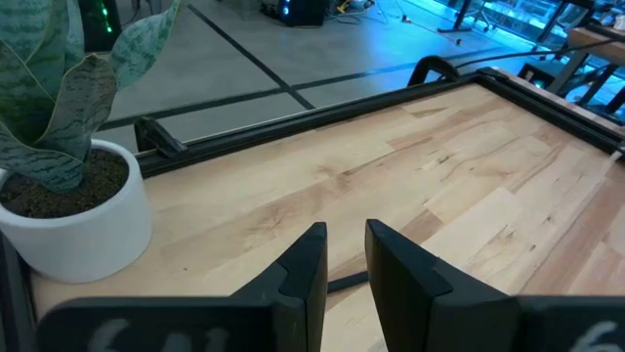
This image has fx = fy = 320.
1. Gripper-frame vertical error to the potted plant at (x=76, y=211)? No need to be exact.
4 cm down
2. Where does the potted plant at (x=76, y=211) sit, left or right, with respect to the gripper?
left
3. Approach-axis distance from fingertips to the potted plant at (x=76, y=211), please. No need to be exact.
about 10 cm
